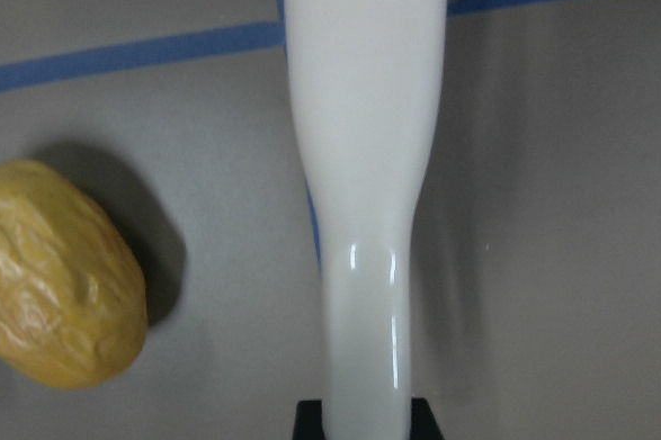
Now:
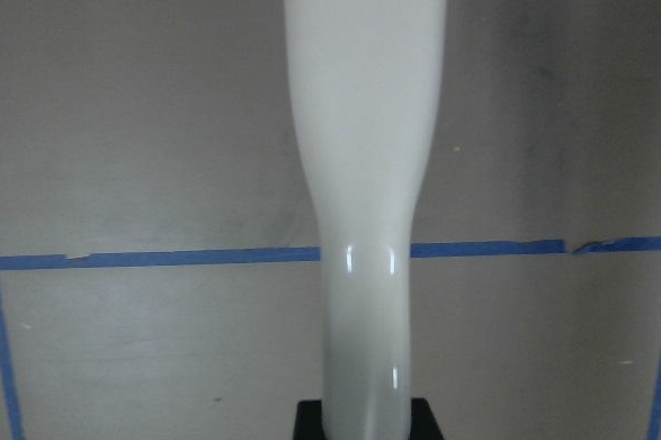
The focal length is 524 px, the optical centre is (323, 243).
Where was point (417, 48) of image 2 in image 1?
moved
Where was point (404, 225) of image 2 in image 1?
moved
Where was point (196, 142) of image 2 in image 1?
out of view
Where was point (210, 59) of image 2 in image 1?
out of view
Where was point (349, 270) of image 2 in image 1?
moved
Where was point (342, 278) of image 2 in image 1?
moved
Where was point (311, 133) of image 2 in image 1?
moved
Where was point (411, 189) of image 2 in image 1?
moved
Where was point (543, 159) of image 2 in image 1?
out of view
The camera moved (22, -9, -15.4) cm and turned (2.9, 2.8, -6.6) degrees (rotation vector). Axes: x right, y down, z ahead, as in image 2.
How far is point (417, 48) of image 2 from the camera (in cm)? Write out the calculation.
In image 1: it moved, so can't triangulate
Estimated depth ≈ 13.2 cm
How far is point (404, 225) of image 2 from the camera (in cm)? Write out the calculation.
In image 1: it moved, so can't triangulate
Estimated depth ≈ 13.9 cm
